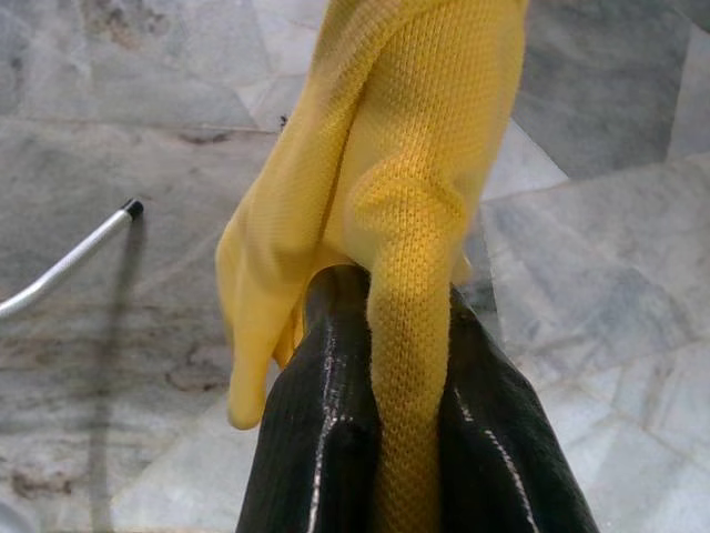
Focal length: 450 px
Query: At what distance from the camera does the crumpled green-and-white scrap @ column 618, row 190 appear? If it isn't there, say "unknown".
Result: unknown
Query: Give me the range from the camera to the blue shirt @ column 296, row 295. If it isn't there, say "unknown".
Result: unknown
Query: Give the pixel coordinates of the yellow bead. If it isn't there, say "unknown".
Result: unknown
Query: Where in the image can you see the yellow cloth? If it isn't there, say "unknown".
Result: column 411, row 144
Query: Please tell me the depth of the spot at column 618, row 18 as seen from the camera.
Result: Looks like 0.879 m.
